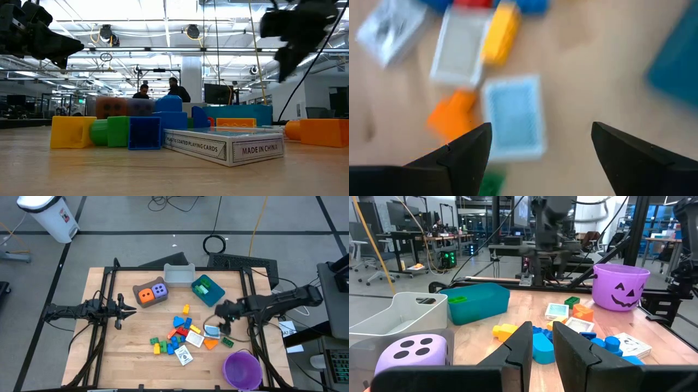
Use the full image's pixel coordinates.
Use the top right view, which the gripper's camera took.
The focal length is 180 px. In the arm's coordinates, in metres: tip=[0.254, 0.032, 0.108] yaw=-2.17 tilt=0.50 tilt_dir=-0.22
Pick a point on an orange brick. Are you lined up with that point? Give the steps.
Orange brick: at (452, 117)
Going straight down, the gripper lands at: (550, 123)
Gap right in the picture ≈ -0.111 m
Gap up in the picture ≈ 0.007 m
Picture right, in the arm's axes = (cos(yaw), sin(yaw)) = (cos(-2.17), sin(-2.17)) = (-0.564, -0.826)
Picture up, in the arm's axes = (-sin(yaw), cos(yaw)) = (0.826, -0.564)
Move = gap right * picture right + gap up * picture up = -0.111 * (-0.564, -0.826) + 0.007 * (0.826, -0.564) = (0.068, 0.088) m
Goal = tip + move = (0.254, 0.032) + (0.068, 0.088) = (0.322, 0.120) m
Length of the move = sqrt(0.068^2 + 0.088^2) = 0.111 m
Lined up (within 0.02 m)? 0.111 >= 0.02, so no
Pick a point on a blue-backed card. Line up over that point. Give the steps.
Blue-backed card: at (512, 117)
Going straight down, the gripper lands at: (550, 123)
Gap right in the picture ≈ -0.043 m
Gap up in the picture ≈ 0.008 m
Picture right, in the arm's axes = (cos(yaw), sin(yaw)) = (cos(-2.17), sin(-2.17)) = (-0.564, -0.826)
Picture up, in the arm's axes = (-sin(yaw), cos(yaw)) = (0.826, -0.564)
Move = gap right * picture right + gap up * picture up = -0.043 * (-0.564, -0.826) + 0.008 * (0.826, -0.564) = (0.031, 0.031) m
Goal = tip + move = (0.254, 0.032) + (0.031, 0.031) = (0.285, 0.063) m
Length of the move = sqrt(0.031^2 + 0.031^2) = 0.044 m
Lined up already (within 0.02 m)? 0.044 >= 0.02, so no
